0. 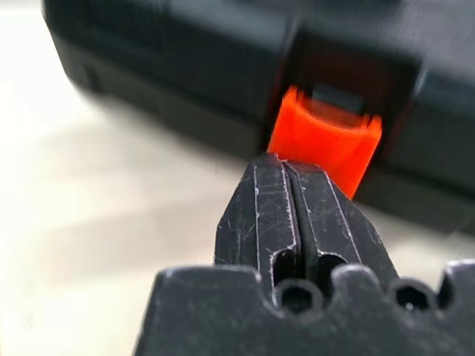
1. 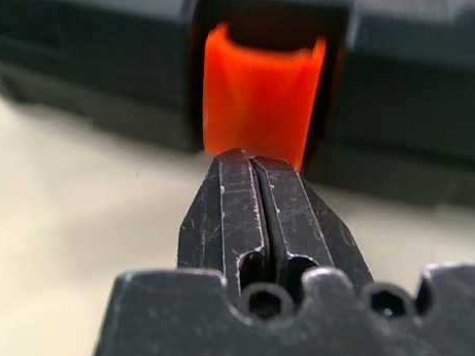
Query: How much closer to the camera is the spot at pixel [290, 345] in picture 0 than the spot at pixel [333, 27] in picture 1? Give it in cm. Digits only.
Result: 4.5
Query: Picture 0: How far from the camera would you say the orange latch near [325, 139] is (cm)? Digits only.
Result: 10.2
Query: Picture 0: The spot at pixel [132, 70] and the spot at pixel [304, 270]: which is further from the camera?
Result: spot at pixel [132, 70]
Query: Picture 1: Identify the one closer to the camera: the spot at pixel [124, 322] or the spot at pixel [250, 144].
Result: spot at pixel [124, 322]
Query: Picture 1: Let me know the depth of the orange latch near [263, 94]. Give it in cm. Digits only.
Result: 9.1
